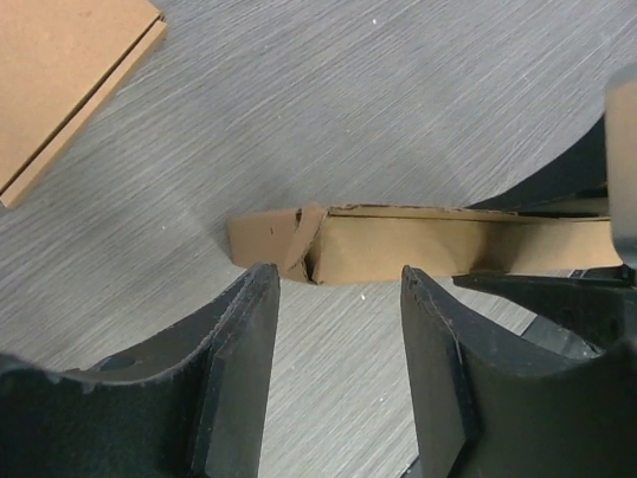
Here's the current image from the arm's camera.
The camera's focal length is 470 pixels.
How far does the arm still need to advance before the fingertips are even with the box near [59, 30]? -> 147 mm
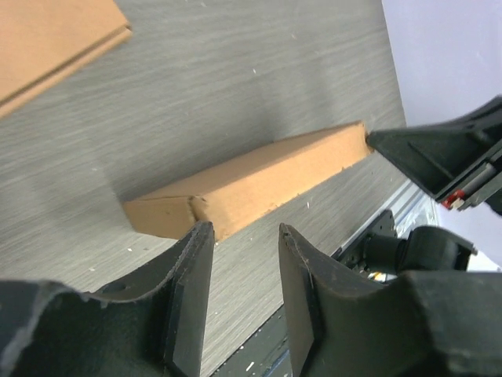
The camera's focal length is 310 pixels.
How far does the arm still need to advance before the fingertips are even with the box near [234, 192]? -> 40 mm
